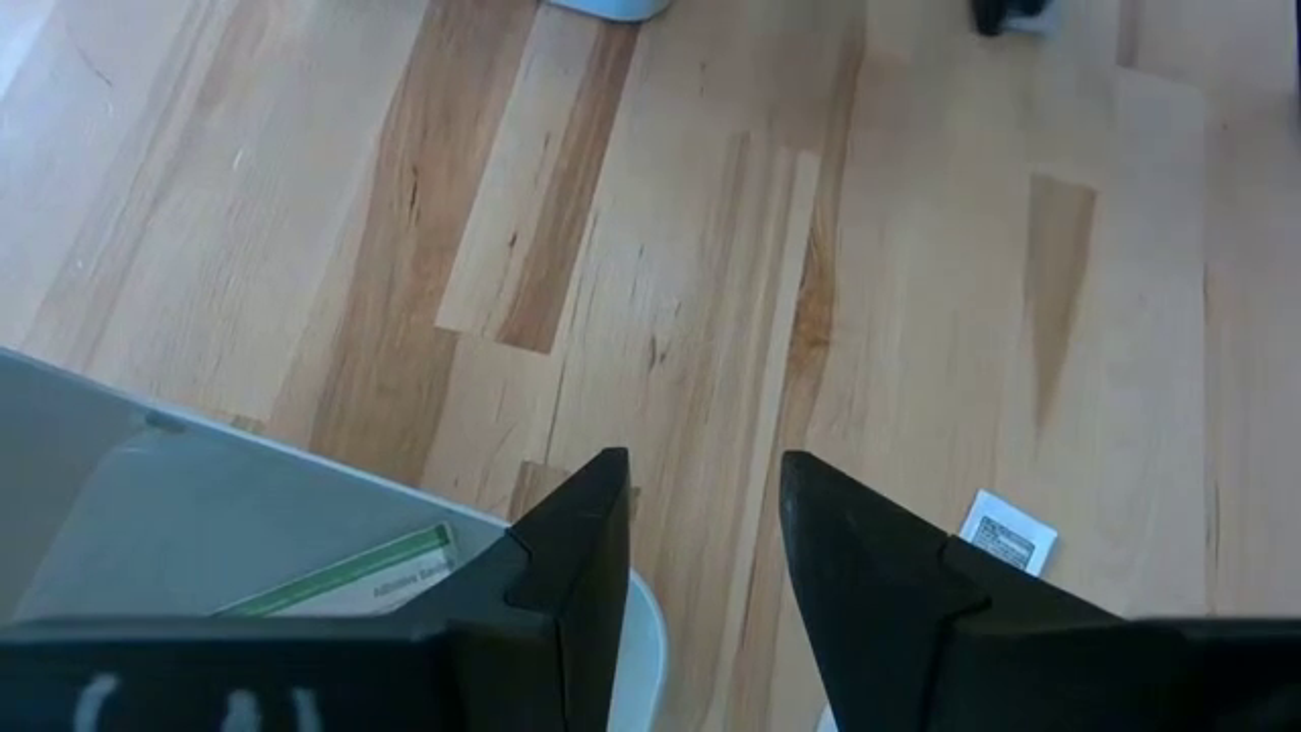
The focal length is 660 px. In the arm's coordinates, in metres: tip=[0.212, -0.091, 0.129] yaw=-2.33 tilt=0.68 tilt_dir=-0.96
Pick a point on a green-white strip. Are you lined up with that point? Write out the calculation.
Green-white strip: at (431, 539)
Spot straight below the gripper: (624, 539)
Gap right in the image ≈ -0.065 m
Gap up in the image ≈ -0.001 m
Image right, in the arm's axes = (cos(yaw), sin(yaw)) = (cos(-2.33), sin(-2.33)) = (-0.688, -0.725)
Image up, in the arm's axes = (-sin(yaw), cos(yaw)) = (0.725, -0.688)
Move = gap right × image right + gap up × image up = -0.065 × (-0.688, -0.725) + (-0.001) × (0.725, -0.688) = (0.044, 0.048) m
New position = tip + move = (0.212, -0.091) + (0.044, 0.048) = (0.256, -0.043) m
Distance to move = √(0.044² + 0.048²) = 0.065 m
Lined up (within 0.02 m)? 0.065 ≥ 0.02, so no
